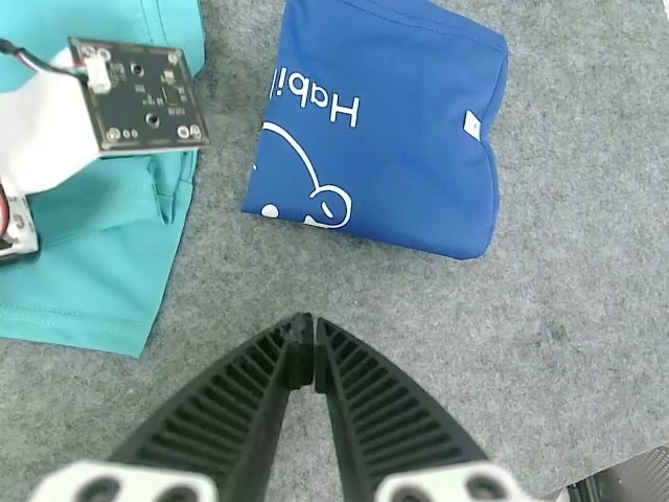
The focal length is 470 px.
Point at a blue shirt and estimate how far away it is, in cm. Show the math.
Location: (387, 137)
Edge pixels: (270, 92), (488, 139)
Span in the image = sqrt((488 - 270)**2 + (139 - 92)**2) = 223 px
Actual span ~ 14.3 cm
Depth = focal length * actual span / span in the image = 470 * 14.3 / 223 = 30.1 cm
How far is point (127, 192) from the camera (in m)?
0.266
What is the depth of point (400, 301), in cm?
30.8
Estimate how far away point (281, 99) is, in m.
0.276
